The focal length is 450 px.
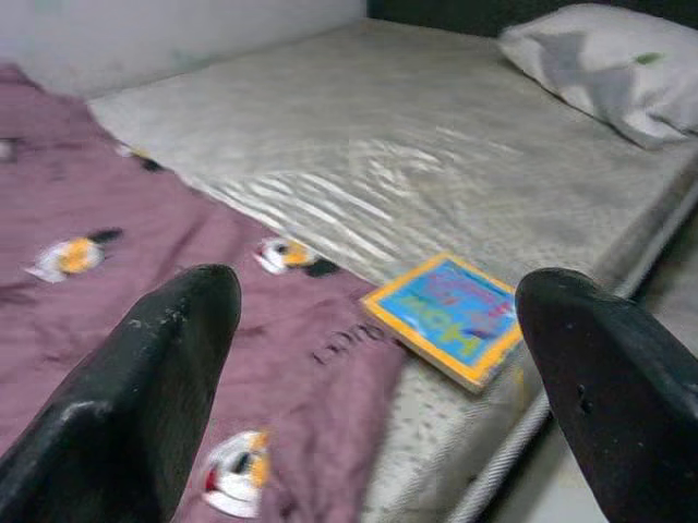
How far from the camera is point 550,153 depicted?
0.864 meters

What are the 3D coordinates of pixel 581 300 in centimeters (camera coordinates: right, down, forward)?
(4.0, 0.6, 7.7)

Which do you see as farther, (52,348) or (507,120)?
(507,120)

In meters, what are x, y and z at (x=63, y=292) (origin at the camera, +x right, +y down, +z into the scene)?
(-0.382, 0.039, 0.586)

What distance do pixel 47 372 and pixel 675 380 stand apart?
580mm

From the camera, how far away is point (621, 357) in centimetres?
6.5

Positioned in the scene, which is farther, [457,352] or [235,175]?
[235,175]

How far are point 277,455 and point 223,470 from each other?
72 mm

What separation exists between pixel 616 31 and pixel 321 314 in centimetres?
96.7

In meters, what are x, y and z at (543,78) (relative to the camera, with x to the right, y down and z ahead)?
(0.500, -0.481, 1.151)

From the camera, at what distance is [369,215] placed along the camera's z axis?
28.75 inches

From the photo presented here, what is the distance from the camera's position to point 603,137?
0.910 metres

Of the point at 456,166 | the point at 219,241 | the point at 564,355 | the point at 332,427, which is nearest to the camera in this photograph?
the point at 564,355

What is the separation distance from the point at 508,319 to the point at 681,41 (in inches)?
31.67

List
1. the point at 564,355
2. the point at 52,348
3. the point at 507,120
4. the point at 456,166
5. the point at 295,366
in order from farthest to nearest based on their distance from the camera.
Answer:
1. the point at 507,120
2. the point at 456,166
3. the point at 52,348
4. the point at 295,366
5. the point at 564,355

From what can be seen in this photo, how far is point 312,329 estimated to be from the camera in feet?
1.610

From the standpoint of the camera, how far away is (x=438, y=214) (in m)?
0.723

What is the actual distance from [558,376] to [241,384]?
0.420 metres

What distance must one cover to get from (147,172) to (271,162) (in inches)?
9.04

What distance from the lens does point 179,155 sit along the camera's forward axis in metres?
0.933

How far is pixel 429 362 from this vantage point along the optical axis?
49.6 cm

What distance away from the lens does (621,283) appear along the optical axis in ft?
2.129

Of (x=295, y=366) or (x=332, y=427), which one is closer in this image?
(x=332, y=427)
